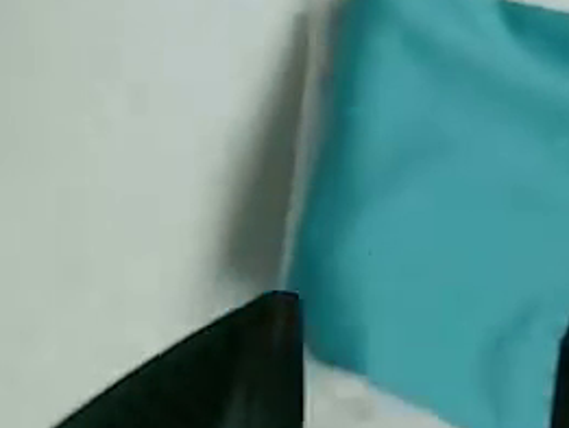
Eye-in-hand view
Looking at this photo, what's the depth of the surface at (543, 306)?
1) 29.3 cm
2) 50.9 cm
1) 29.3 cm
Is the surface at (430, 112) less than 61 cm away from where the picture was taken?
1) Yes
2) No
1) Yes
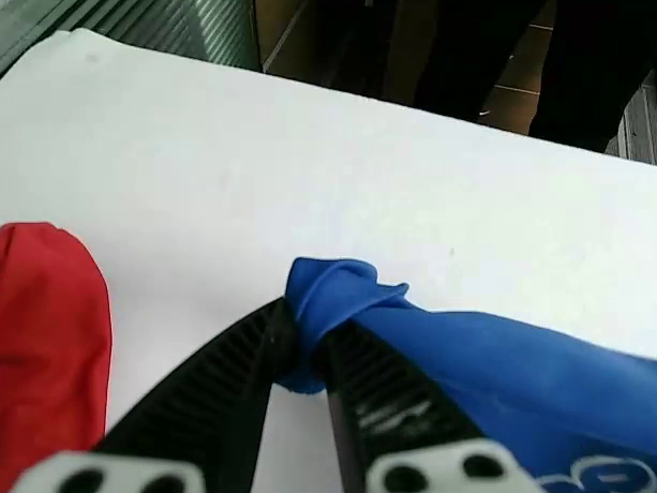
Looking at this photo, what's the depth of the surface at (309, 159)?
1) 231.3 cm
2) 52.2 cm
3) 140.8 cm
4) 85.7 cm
2) 52.2 cm
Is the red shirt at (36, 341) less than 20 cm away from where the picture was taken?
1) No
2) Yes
1) No
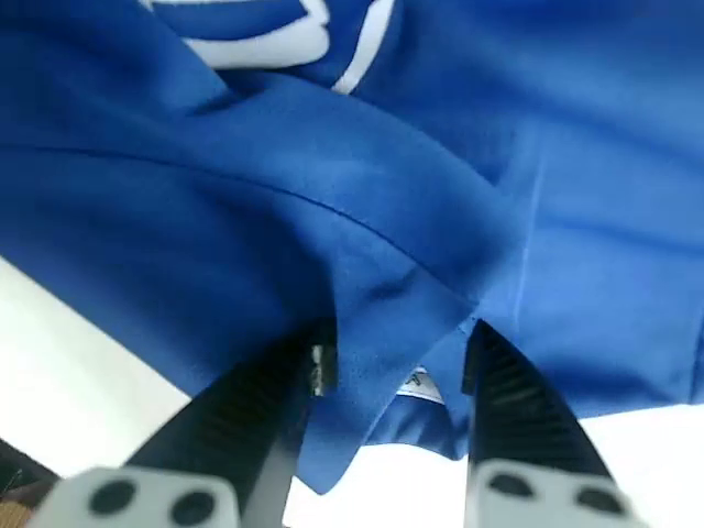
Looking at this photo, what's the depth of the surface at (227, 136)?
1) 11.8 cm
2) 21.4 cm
1) 11.8 cm
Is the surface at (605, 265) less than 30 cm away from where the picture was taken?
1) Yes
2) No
1) Yes
